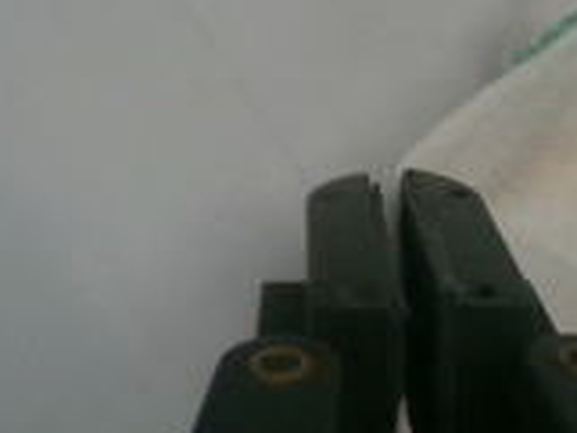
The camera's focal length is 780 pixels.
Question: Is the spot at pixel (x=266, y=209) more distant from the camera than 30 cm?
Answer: No.

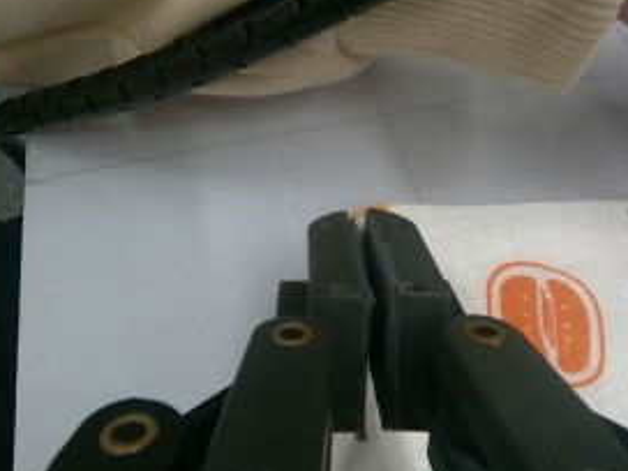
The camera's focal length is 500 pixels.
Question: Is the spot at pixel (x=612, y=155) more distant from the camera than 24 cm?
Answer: No.

